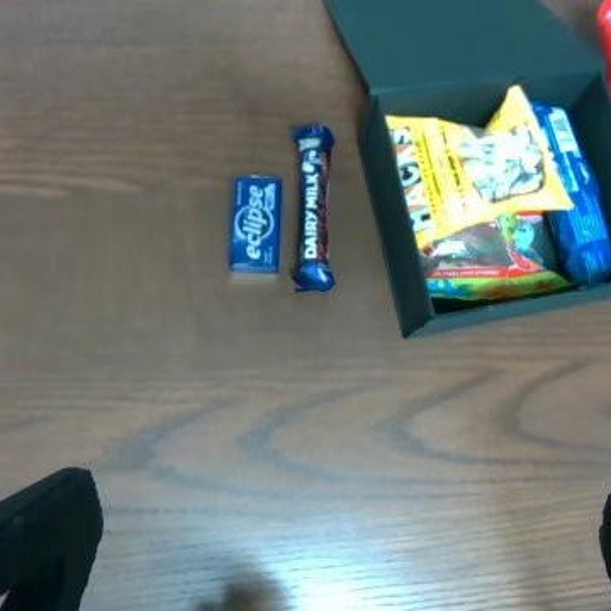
Question: Looking at this photo, which side of the blue packet @ (577, 226) holds the yellow packet @ (476, 172), left or right?
Answer: left

Question: Which way should the gripper drift, right or left, to bump into the yellow packet @ (476, 172)?
Answer: right

